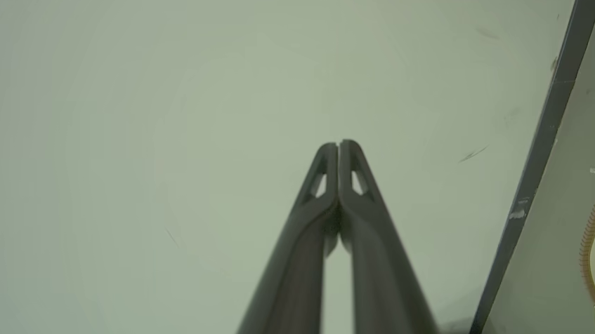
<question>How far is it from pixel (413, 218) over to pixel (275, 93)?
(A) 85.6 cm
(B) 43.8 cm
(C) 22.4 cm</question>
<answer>(B)</answer>
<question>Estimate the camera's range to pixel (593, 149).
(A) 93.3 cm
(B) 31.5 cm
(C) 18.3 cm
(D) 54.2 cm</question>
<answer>(D)</answer>
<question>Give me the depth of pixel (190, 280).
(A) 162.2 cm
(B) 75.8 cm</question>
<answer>(B)</answer>
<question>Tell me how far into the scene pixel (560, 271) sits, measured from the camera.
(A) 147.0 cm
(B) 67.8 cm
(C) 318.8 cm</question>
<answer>(B)</answer>
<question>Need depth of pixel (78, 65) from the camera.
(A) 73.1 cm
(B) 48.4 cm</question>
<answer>(B)</answer>
